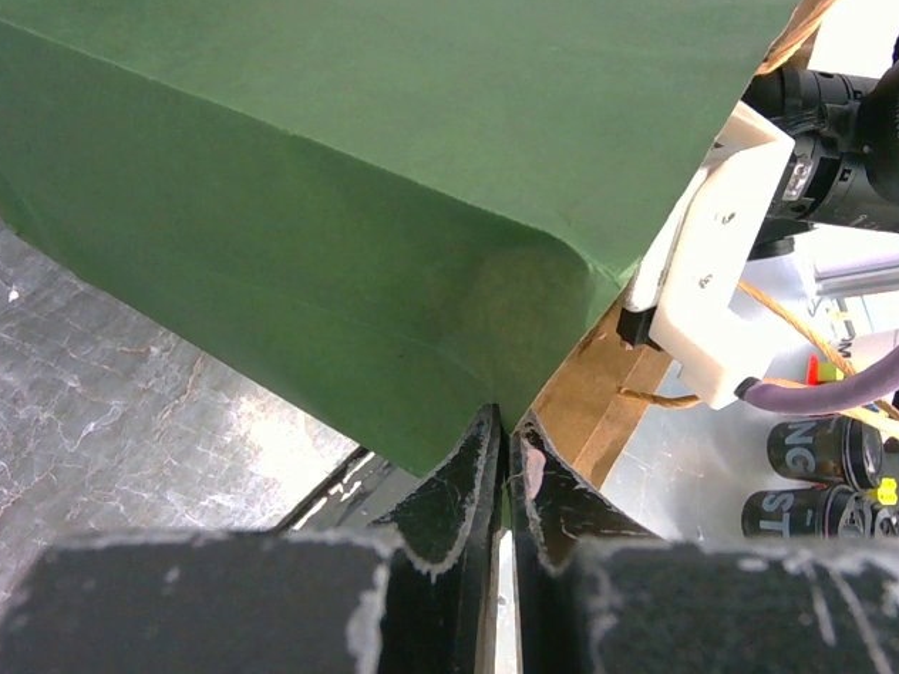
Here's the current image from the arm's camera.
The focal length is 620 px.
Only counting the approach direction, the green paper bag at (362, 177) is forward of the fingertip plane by 2.8 centimetres.
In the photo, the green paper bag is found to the left of the gripper.
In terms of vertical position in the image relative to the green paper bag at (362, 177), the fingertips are further down.
